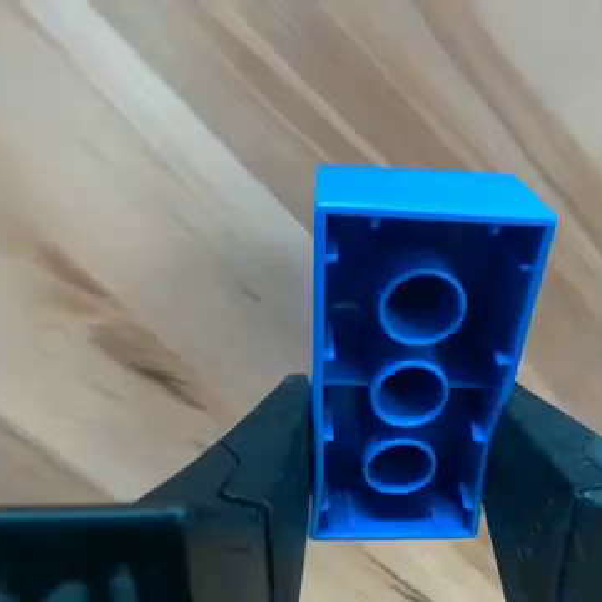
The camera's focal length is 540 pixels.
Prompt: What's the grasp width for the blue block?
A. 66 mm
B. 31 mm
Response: B.

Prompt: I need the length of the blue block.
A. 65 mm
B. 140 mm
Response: A.

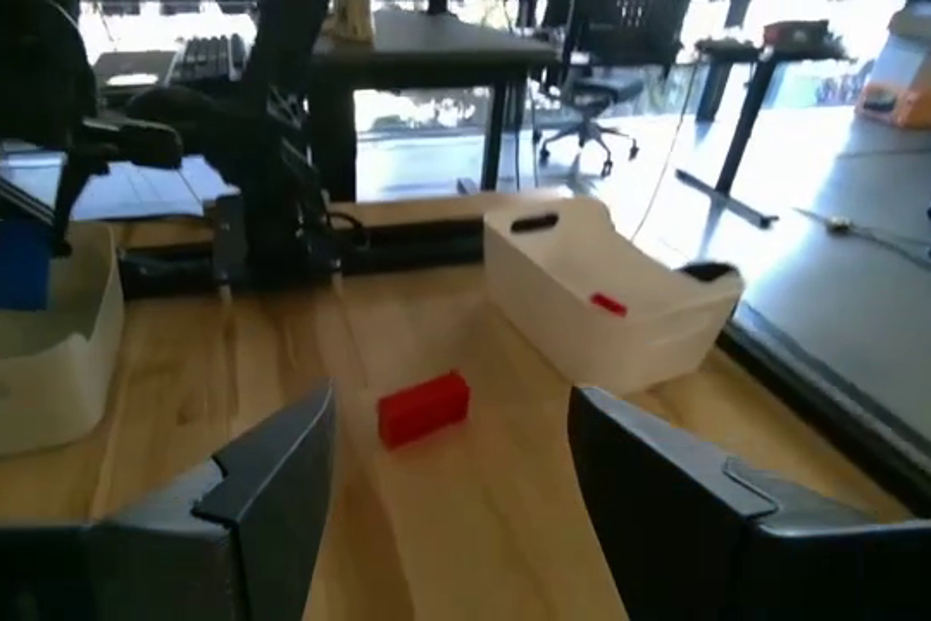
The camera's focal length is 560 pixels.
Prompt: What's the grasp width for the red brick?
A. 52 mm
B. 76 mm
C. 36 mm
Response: C.

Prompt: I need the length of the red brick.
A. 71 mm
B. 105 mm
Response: A.

